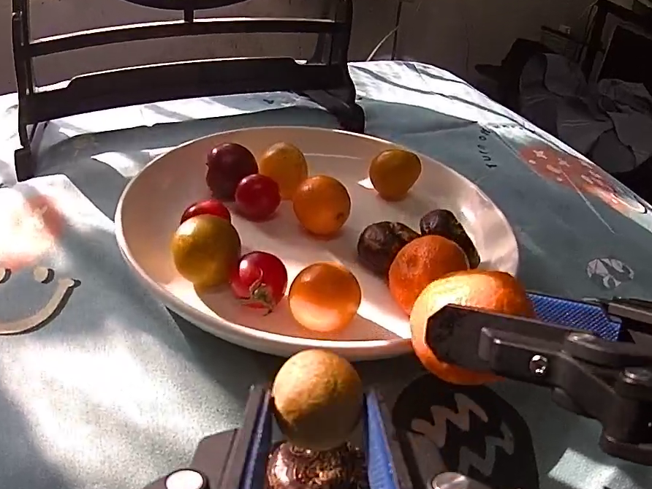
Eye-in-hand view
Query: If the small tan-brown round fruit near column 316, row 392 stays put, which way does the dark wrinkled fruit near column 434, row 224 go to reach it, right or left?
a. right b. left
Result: b.
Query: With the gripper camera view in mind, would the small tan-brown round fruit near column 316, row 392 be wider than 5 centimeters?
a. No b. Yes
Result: a.
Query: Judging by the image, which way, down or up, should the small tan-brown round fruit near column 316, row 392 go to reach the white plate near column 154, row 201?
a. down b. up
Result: b.
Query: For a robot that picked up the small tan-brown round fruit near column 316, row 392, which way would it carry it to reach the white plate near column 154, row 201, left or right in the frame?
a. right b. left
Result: b.
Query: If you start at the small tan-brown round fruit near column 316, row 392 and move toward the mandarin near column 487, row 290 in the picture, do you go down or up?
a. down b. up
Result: b.
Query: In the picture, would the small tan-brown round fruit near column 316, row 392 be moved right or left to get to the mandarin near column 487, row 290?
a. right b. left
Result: a.
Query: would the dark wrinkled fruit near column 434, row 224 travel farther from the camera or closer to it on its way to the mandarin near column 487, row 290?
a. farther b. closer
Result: b.
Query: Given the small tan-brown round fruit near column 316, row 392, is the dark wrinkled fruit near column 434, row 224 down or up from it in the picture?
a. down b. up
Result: b.
